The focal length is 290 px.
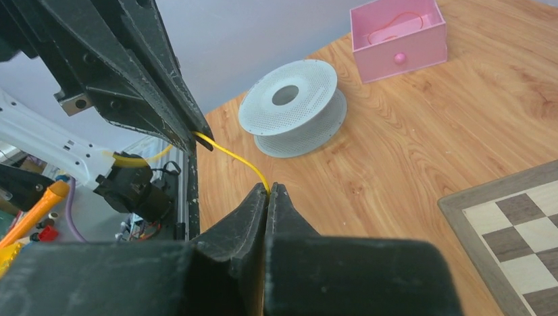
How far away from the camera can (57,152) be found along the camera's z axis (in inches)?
16.93

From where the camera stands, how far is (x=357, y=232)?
1.280 ft

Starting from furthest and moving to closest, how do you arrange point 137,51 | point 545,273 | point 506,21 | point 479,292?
point 506,21 > point 479,292 > point 545,273 > point 137,51

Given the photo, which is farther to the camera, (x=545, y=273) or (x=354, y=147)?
(x=354, y=147)

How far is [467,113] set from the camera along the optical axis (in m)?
0.425

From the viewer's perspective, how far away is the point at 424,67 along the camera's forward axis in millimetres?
519

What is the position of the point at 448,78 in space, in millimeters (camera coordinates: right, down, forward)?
(284, -133, 480)

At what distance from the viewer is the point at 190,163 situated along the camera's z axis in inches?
26.54

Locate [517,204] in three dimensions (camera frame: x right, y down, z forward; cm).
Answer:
(25.3, 4.9, 30.5)

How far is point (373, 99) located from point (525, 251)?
32.4 cm

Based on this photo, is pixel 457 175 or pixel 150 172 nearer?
pixel 457 175

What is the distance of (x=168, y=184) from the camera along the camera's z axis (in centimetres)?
62.1

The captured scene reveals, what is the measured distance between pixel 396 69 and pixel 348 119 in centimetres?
13.0

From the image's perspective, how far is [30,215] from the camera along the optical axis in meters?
0.684

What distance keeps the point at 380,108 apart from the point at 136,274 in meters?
0.523

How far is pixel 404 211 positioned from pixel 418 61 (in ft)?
0.943

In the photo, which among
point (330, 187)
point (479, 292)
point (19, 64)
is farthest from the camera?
point (19, 64)

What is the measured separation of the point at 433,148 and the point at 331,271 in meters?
0.441

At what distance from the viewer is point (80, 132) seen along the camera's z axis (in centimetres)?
75.2

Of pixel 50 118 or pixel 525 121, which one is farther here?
pixel 50 118

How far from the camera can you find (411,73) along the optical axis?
1.722 ft

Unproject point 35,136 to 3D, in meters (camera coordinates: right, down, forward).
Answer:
(-0.354, -0.031, 0.415)

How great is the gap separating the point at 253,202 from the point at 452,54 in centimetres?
54.9
